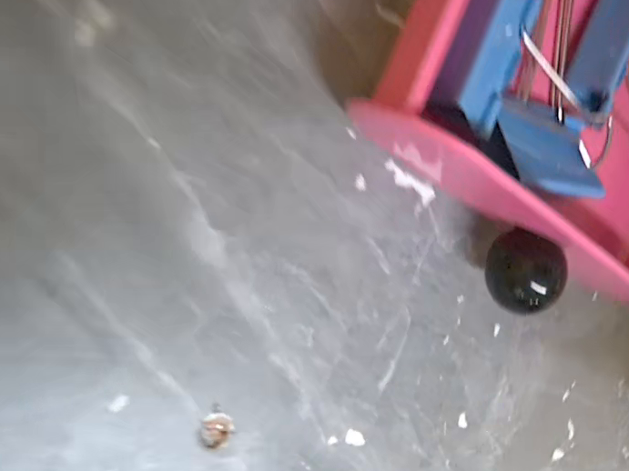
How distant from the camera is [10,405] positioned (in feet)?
0.51

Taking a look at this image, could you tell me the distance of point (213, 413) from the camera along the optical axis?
18.3 centimetres

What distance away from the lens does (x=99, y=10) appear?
0.16 metres

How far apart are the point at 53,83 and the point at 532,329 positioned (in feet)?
0.65

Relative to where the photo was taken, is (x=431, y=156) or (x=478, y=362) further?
(x=478, y=362)

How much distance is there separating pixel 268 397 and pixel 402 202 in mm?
75

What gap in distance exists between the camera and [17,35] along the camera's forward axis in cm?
15.0

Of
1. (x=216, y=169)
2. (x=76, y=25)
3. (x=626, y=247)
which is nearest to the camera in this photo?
(x=76, y=25)

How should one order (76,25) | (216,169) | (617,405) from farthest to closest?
1. (617,405)
2. (216,169)
3. (76,25)

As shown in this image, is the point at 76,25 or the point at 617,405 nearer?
the point at 76,25

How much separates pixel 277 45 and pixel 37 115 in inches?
2.40

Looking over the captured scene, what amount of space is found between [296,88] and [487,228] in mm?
95

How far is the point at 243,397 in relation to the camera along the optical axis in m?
0.19

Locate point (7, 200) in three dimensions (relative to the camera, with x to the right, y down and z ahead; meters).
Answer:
(-0.063, -0.006, 0.152)

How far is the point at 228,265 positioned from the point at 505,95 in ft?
0.36

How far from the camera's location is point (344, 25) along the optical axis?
18.9cm

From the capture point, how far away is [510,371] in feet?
0.83

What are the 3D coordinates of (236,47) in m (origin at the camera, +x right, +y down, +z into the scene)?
(-0.018, -0.046, 0.173)

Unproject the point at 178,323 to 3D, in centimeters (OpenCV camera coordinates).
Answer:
(-3.4, 2.3, 17.4)

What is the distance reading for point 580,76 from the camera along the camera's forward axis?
0.726ft

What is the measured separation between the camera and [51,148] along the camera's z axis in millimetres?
155

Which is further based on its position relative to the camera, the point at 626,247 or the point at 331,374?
the point at 626,247

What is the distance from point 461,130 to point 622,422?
0.719 feet
